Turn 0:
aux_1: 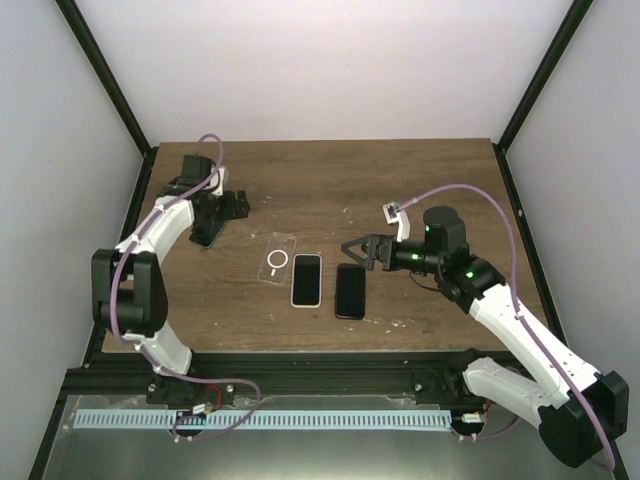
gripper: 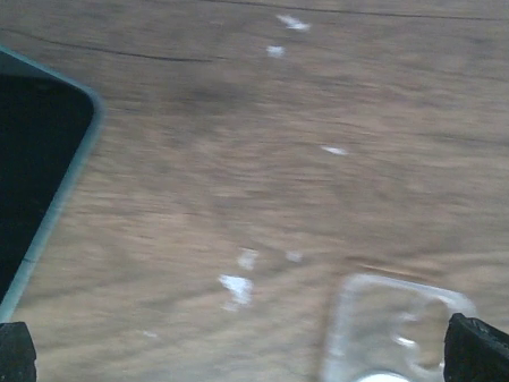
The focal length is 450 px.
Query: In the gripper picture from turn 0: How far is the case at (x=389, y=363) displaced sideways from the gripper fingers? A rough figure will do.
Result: 8 centimetres to the right.
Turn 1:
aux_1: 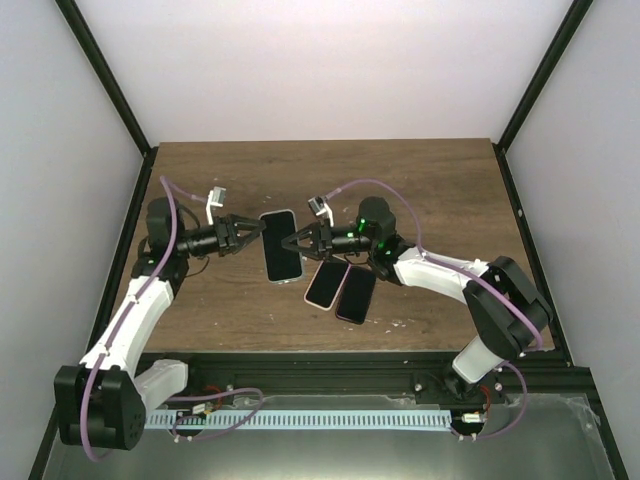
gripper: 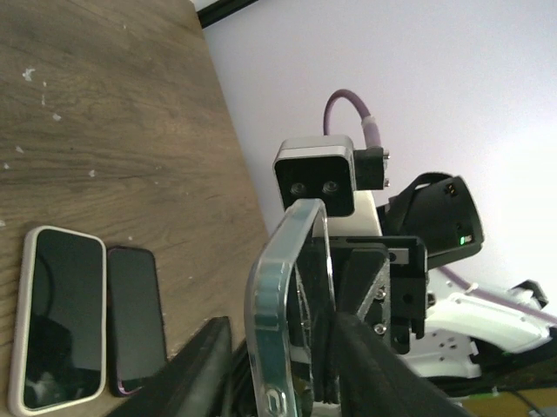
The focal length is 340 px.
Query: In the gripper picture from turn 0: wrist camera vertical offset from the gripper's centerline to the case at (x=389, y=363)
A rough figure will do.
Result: 11 centimetres down.
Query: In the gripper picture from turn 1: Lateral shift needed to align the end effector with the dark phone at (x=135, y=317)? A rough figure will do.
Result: Around 16 centimetres to the left.
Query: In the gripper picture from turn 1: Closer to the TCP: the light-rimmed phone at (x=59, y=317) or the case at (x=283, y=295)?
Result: Pretty sure it's the case.
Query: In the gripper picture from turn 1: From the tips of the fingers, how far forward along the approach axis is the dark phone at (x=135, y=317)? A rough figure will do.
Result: The dark phone at (x=135, y=317): 21 centimetres.
